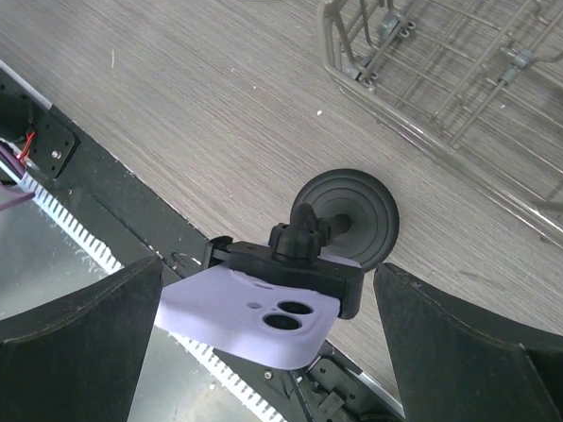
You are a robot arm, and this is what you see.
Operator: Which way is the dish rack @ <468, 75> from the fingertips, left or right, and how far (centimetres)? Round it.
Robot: right: 19 cm
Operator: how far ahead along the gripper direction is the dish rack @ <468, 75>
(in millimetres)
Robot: 246 mm
